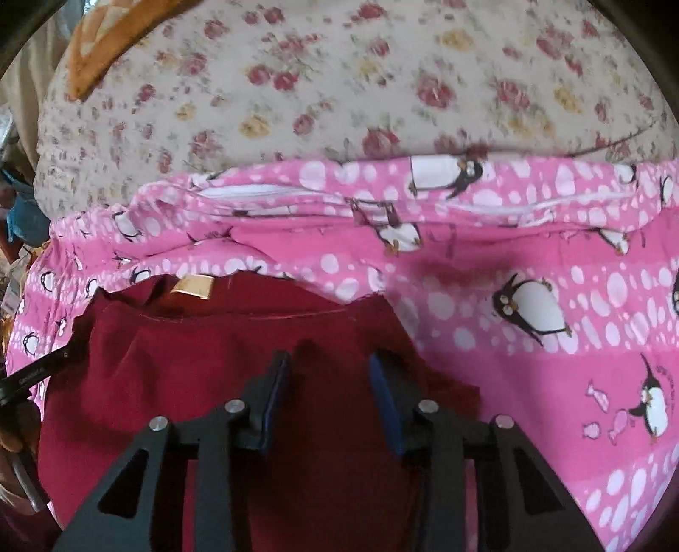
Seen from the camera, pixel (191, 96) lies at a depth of 183 mm.
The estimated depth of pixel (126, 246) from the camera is 254 mm.
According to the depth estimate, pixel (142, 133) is 208 mm from the camera.
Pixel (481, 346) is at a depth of 119 mm.
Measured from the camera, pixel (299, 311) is 155 mm away.
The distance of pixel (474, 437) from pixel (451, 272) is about 113 mm.
